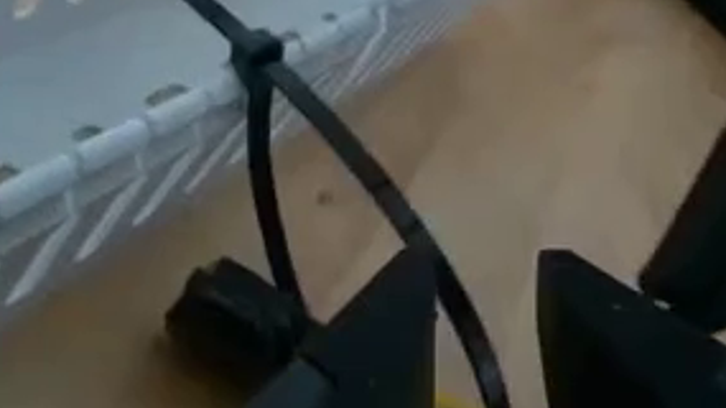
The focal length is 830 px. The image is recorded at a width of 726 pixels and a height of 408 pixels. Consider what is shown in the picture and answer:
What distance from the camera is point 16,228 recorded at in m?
0.112

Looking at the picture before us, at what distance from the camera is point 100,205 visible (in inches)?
5.10

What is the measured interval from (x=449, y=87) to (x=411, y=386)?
0.206 m

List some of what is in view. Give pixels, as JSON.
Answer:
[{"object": "zip tie", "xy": [263, 138]}]

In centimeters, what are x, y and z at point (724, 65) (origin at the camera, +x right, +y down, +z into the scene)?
(20.3, -7.8, 44.5)

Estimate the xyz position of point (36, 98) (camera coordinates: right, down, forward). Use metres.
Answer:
(-0.067, -0.022, 0.174)

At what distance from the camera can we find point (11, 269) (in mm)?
121

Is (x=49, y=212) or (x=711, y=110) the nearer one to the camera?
(x=49, y=212)

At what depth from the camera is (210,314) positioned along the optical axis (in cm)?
15.2

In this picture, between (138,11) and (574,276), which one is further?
(138,11)

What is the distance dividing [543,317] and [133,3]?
0.469 ft

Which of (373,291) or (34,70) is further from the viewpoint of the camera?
(34,70)

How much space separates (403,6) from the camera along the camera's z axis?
193 millimetres

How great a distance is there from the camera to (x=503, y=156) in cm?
26.4

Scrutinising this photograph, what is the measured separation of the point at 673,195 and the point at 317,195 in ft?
0.561

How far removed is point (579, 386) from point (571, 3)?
319 millimetres

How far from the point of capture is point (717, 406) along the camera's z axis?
0.065 meters

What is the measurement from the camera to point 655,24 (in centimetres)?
42.4
